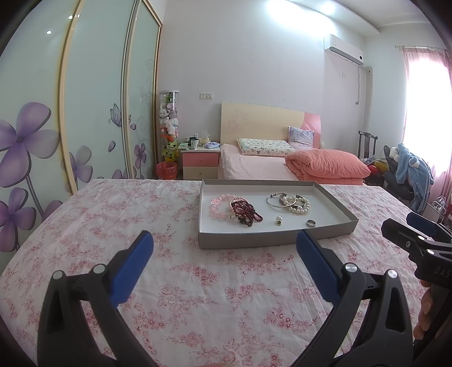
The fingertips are 12.1 cm off the tabletop.
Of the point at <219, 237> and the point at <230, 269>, the point at <219, 237> is higher.
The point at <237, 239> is 2.4 cm above the tabletop.
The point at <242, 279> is 0.0 cm above the tabletop.
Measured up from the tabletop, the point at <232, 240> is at 2.0 cm.
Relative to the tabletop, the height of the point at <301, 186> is 2.0 cm.
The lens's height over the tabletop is 20.7 cm.
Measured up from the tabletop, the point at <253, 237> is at 2.7 cm.
